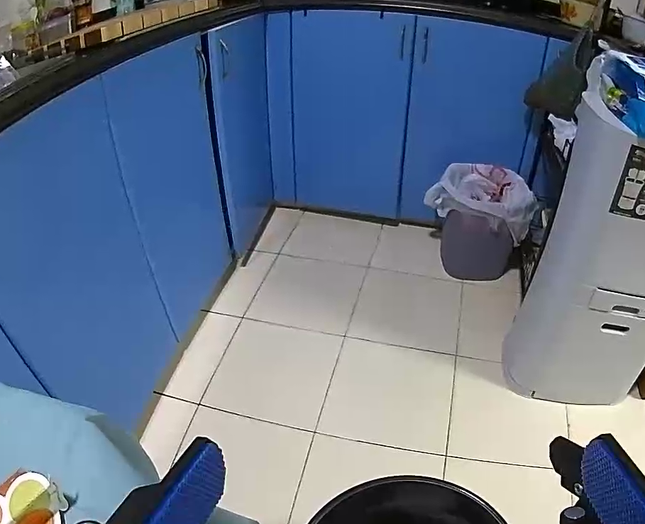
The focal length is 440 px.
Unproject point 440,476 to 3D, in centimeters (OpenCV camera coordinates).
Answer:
(23.9, 44.9, 81.3)

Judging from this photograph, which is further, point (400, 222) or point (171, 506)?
point (400, 222)

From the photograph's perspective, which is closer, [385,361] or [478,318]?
[385,361]

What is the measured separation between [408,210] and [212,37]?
87.1cm

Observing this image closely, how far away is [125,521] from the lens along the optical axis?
7.0 cm

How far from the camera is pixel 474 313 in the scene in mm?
1198

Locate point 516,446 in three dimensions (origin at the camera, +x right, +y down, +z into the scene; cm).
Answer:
(43.0, 41.2, 85.2)

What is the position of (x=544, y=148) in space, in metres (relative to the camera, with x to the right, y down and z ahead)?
(0.645, -0.362, 1.165)

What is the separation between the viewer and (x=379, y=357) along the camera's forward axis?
1087 mm

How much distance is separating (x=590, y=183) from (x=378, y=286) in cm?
75.5

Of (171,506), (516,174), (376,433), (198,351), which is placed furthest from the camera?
(516,174)

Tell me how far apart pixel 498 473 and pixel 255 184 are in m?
1.113

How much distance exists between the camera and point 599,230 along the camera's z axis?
652mm

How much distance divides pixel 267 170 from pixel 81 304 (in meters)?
0.911

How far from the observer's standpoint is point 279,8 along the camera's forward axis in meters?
1.171

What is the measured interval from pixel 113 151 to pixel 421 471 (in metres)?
0.894

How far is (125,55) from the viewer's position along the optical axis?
706mm

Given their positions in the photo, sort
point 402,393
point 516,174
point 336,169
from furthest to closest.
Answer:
point 336,169 → point 516,174 → point 402,393

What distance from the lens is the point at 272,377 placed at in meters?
1.051

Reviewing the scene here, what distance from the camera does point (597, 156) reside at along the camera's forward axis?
60.3cm

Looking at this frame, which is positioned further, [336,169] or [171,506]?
[336,169]

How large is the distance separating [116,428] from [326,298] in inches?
37.55

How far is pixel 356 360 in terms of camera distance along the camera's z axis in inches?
42.59
